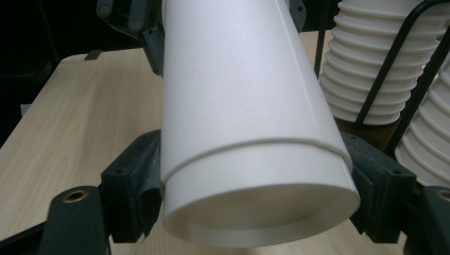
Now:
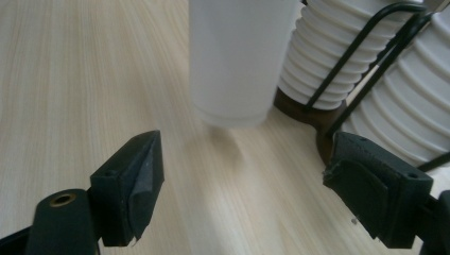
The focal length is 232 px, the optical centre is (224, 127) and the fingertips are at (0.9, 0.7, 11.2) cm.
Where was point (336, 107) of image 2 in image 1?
[395, 120]
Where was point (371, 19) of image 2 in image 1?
[406, 20]
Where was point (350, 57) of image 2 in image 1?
[394, 63]
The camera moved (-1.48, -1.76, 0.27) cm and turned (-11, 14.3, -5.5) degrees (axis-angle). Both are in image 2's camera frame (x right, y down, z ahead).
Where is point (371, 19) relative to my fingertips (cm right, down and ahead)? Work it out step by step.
Same point in image 1: (406, 20)
Lens distortion: small
Corrected for the turn = (406, 20) rotated by (11, -14.3, 5.5) degrees = (349, -2)
Shift in x = 349 - 371 = -22 px
Pixels from centre = 349 - 224 = 125 px
Depth = (focal length × move right - pixels from centre × move ahead) / shift = (232 × (-1.48) - 125 × 0.27) / (-22) = (-343.36 - 33.75) / (-22) = -377.11 / (-22) = 17.1 cm
Right of the camera ≈ 11.0 cm
Down from the camera ≈ -8.0 cm
From the fingertips = (right, down, depth) - fingertips = (11.0, -8.0, 17.1) - (0.9, 0.7, 11.2) = (10.1, -8.7, 5.9) cm
Between the fingers? no
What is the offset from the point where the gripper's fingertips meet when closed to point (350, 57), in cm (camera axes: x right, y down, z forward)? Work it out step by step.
Same point in image 1: (394, 63)
Lens distortion: small
Corrected for the turn = (394, 63) rotated by (11, -14.3, 5.5) degrees = (331, 38)
Shift in x = 331 - 350 = -19 px
Pixels from centre = 331 - 224 = 107 px
Depth = (focal length × move right - pixels from centre × move ahead) / shift = (232 × (-1.48) - 107 × 0.27) / (-19) = (-343.36 - 28.89) / (-19) = -372.25 / (-19) = 19.6 cm
Right of the camera ≈ 10.8 cm
Down from the camera ≈ -5.9 cm
From the fingertips = (right, down, depth) - fingertips = (10.8, -5.9, 19.6) - (0.9, 0.7, 11.2) = (9.9, -6.6, 8.4) cm
Between the fingers? no
